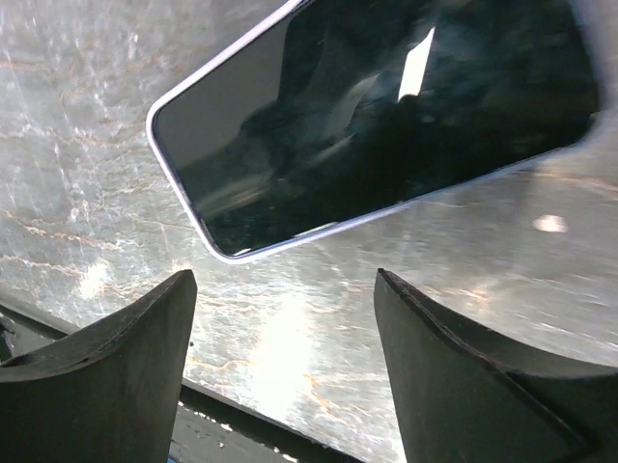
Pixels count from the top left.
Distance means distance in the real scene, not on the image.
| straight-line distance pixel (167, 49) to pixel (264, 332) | 13.6 cm |
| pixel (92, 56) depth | 18.0 cm |
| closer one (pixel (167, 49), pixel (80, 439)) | pixel (80, 439) |
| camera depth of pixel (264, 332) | 20.7 cm |
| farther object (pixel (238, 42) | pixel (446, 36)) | pixel (238, 42) |
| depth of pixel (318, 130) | 15.2 cm |
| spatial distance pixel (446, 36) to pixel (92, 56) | 14.9 cm |
